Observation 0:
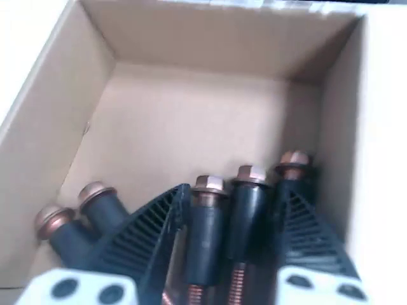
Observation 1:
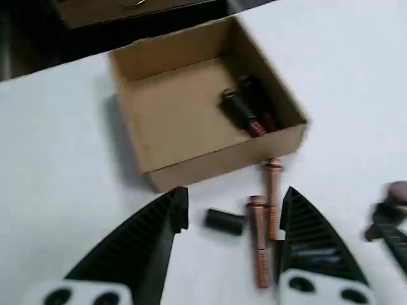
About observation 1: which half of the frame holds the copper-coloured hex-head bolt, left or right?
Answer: Right
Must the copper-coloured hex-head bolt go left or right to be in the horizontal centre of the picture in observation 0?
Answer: Right
